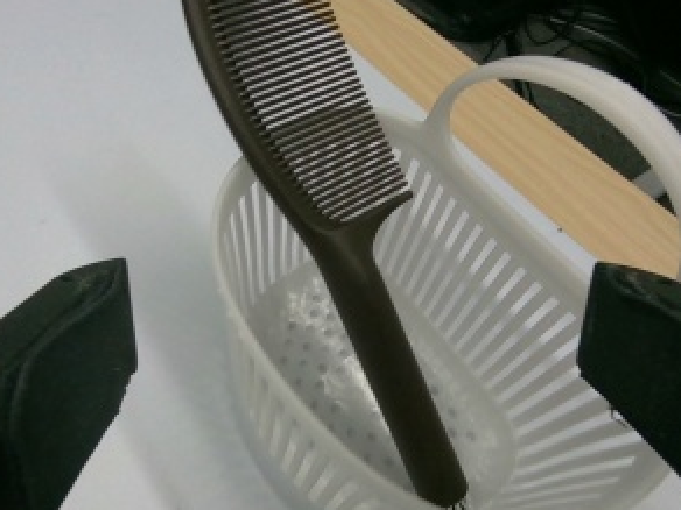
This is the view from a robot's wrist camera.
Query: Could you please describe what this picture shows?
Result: A dark brown comb is seen between two dark gripper fingers, above a white plastic basket with slotted sides on a pale surface.
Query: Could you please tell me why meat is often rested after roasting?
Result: Resting helps the meat keep more of its juices when it is sliced.
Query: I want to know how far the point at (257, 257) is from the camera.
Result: 19.7 centimetres
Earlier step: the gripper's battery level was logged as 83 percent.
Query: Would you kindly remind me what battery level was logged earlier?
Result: 83 percent
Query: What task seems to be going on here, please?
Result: The gripper seems to be putting a comb into a basket or taking it out.
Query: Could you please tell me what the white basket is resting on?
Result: A pale, whitish surface
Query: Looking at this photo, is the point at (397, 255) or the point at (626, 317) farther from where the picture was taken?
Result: The point at (397, 255)
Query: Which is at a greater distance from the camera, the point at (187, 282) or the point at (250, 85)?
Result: The point at (187, 282)
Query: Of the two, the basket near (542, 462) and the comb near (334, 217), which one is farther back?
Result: The basket
